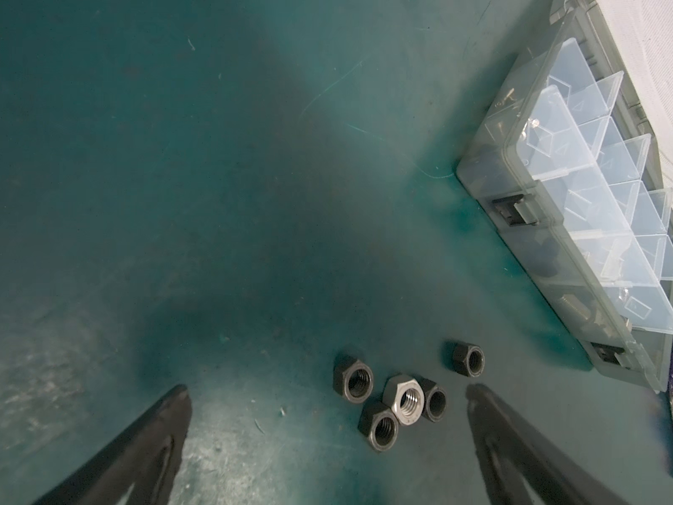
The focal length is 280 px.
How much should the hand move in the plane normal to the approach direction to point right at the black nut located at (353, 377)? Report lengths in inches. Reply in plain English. The sideways and vertical offset from the gripper's axis to the black nut located at (353, 377) is 0.6 inches to the right and 2.1 inches down.
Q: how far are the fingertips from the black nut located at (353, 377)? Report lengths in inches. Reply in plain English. The straight-line distance between the gripper tips and the black nut located at (353, 377) is 3.1 inches.
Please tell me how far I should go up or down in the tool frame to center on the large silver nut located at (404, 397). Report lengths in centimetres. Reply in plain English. The gripper's vertical error to the large silver nut located at (404, 397), expressed in its own frame, is 7.7 centimetres down.
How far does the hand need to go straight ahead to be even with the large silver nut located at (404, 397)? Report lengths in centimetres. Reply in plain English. In the pointing direction, the distance still to close between the jaws and the large silver nut located at (404, 397) is 6.1 centimetres.
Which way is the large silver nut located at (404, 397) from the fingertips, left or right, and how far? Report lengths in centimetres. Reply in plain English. The side-to-side move that centers the gripper on the large silver nut located at (404, 397) is 5.1 centimetres to the right.
